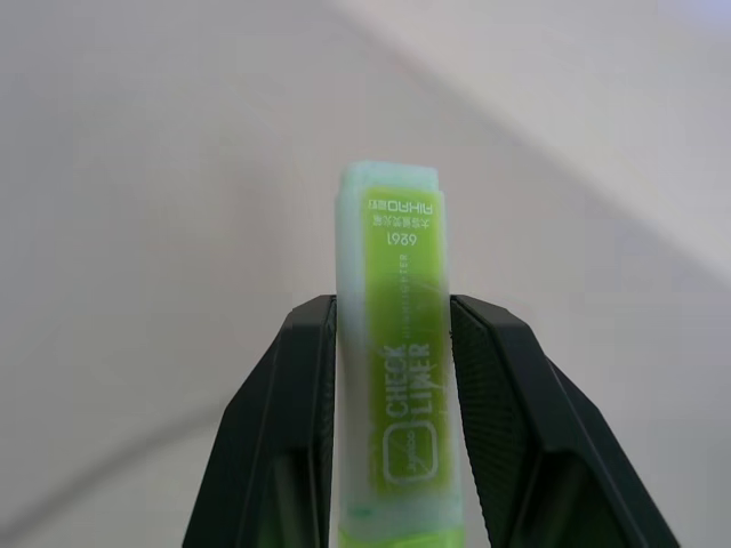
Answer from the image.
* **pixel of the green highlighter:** (x=394, y=344)
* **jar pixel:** no jar visible
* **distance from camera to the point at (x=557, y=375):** 0.067 m
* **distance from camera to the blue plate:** blue plate not found
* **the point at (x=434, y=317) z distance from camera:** 0.096 m
